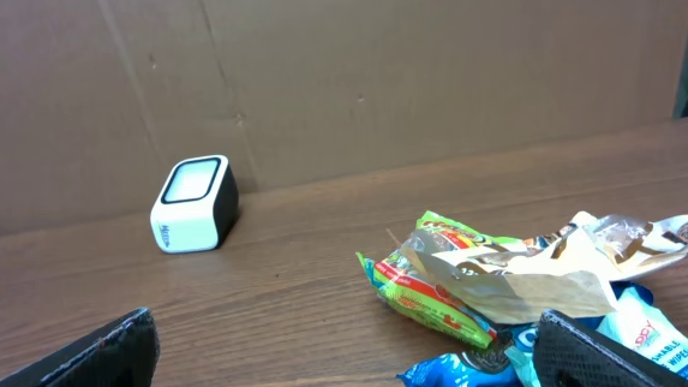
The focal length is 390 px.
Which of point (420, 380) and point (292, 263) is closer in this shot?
point (420, 380)

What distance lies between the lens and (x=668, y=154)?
499 mm

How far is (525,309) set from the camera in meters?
0.234

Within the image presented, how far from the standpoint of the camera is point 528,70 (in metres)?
0.560

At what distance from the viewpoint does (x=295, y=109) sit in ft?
1.944

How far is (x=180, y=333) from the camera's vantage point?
377 millimetres

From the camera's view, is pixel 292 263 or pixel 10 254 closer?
pixel 292 263

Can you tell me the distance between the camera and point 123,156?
0.634 metres

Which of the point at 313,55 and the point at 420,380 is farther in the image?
the point at 313,55

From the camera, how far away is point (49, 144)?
628 millimetres

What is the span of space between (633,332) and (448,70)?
41.9cm

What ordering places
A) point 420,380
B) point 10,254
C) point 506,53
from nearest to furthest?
point 420,380 → point 506,53 → point 10,254

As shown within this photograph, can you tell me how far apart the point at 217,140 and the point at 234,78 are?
4.04 inches

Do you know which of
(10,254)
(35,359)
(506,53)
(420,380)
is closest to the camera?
(420,380)

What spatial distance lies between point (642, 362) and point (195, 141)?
0.633 meters

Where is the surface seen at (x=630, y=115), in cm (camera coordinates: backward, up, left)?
(-58.7, 11.8, -43.8)

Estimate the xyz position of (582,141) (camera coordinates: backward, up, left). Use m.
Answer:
(-0.579, 0.078, -0.358)

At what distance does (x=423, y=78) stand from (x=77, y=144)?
0.560 meters

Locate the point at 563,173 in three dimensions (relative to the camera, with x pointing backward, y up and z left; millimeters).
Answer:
(-507, 26, -287)

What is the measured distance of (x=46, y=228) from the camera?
2.242ft

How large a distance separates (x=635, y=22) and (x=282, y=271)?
58.0 centimetres

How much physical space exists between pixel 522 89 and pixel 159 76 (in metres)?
0.542

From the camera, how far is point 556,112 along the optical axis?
58.7 centimetres
